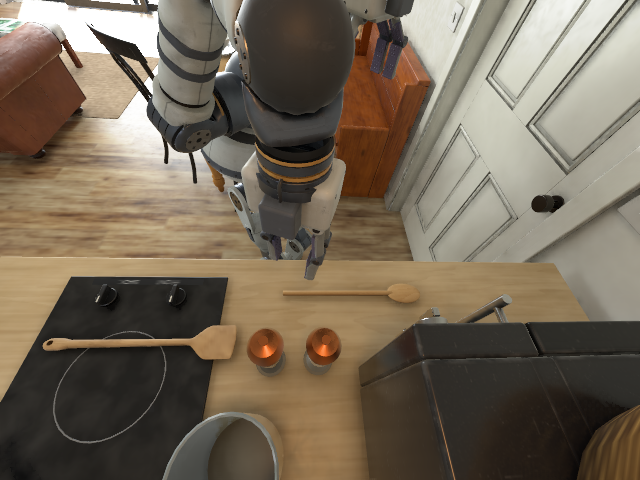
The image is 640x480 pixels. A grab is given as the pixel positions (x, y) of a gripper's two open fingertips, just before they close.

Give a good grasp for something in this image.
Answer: [[239, 360], [290, 337]]

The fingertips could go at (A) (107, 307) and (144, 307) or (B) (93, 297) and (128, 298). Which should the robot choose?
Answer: B

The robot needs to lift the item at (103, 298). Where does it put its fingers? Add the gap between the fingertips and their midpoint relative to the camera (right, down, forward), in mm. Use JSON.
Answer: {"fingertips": [[92, 294], [129, 297]], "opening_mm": 64, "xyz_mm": [-379, 102, 467]}

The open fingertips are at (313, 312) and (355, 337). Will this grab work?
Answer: No

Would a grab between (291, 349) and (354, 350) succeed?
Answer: Yes

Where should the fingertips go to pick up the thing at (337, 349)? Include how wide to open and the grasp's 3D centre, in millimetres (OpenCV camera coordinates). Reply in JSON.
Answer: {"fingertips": [[300, 334], [345, 360]], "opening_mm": 70, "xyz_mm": [4, 148, 356]}

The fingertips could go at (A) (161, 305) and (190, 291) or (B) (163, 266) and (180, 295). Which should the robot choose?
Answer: A

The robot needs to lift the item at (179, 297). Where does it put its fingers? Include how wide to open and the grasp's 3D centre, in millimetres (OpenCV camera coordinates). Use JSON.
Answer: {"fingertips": [[168, 290], [185, 306]], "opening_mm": 48, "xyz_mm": [-265, 108, 477]}

